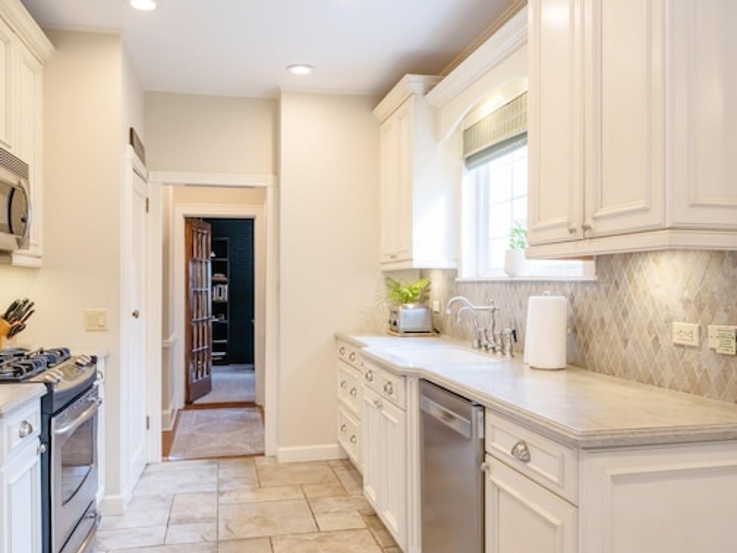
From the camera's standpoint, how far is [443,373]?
2.39 m

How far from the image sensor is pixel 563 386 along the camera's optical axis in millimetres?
2136

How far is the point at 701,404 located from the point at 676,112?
0.85 meters

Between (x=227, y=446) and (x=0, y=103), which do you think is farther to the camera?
(x=227, y=446)

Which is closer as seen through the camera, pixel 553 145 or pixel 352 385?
pixel 553 145

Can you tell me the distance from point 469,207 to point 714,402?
2.21 metres

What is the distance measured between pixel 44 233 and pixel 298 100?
6.58 feet

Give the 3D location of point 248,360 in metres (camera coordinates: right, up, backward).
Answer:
(-2.02, -1.40, -10.28)

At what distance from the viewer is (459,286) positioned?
3900 millimetres

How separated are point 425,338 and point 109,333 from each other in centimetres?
193

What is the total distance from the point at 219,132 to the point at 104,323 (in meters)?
1.83

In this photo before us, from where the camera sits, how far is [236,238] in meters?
10.2

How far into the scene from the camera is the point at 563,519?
1551 mm

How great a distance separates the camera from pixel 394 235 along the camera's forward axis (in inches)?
167

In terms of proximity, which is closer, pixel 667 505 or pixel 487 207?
pixel 667 505

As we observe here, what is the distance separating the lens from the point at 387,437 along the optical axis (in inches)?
118

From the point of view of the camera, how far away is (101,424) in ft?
11.0

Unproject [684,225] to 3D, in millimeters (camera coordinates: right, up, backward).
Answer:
(850, 138, -1654)

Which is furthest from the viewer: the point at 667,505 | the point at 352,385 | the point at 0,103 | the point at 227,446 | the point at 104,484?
the point at 227,446

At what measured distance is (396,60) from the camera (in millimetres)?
3950

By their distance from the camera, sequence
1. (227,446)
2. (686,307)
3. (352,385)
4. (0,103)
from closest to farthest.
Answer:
(686,307), (0,103), (352,385), (227,446)

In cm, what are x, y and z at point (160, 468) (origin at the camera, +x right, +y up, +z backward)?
(-146, -135, -429)

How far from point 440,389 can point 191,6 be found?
230 cm
